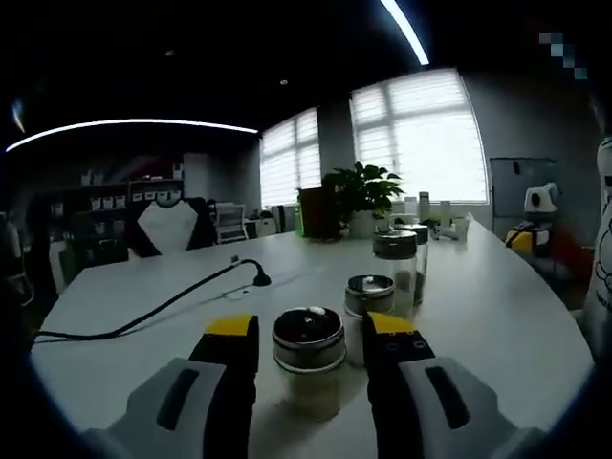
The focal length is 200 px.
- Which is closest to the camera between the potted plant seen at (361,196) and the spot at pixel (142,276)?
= spot at pixel (142,276)
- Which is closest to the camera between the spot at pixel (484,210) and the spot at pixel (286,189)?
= spot at pixel (484,210)
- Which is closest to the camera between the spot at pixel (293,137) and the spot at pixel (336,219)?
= spot at pixel (336,219)
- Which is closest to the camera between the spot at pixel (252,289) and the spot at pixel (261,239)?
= spot at pixel (252,289)
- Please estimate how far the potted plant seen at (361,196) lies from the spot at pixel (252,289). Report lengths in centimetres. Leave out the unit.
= 69.1
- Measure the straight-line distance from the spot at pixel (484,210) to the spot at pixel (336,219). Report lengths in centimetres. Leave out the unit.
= 194.5
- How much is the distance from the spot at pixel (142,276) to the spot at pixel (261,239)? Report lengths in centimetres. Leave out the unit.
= 69.1
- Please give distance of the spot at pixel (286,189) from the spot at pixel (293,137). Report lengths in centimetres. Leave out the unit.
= 103.5
